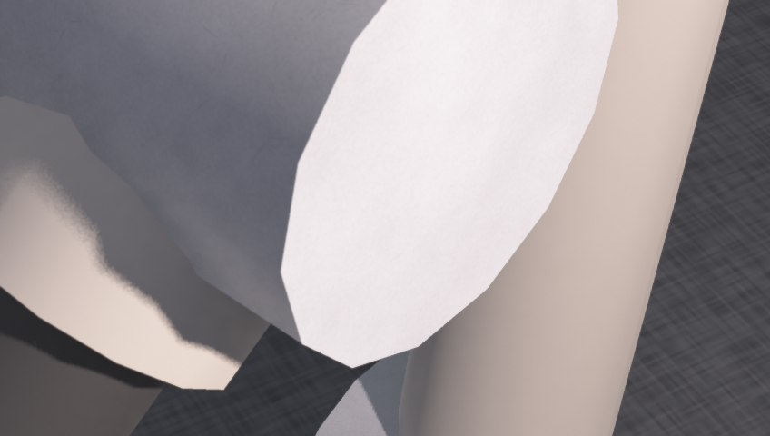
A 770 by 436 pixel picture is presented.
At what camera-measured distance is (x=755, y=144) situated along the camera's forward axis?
44.65 inches

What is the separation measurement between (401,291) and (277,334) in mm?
626

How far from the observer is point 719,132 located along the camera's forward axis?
44.98 inches

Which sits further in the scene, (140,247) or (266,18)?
(140,247)

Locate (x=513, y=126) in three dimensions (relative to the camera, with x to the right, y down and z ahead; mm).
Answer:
(27, -19, 398)

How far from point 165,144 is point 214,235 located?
0.020m

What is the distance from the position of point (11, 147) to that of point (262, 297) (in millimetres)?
63

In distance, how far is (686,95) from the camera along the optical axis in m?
0.617

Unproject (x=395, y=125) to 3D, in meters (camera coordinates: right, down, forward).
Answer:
(0.002, -0.018, 0.360)

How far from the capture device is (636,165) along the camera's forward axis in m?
0.621

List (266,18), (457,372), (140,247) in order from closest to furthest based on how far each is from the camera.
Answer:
(266,18)
(140,247)
(457,372)

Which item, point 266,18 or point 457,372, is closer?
point 266,18

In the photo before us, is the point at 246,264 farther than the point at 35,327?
No

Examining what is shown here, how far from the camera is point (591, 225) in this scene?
630 mm

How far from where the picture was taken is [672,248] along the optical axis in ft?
3.499

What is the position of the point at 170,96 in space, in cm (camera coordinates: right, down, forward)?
(-4.1, -2.3, 35.6)

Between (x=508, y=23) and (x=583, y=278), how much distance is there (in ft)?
0.910

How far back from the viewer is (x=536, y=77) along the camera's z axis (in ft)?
1.299

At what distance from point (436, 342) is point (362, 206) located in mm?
324

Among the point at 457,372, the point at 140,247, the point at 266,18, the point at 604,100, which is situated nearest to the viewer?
the point at 266,18

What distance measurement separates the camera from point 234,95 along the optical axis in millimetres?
347

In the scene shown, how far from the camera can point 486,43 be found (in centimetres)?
37.2
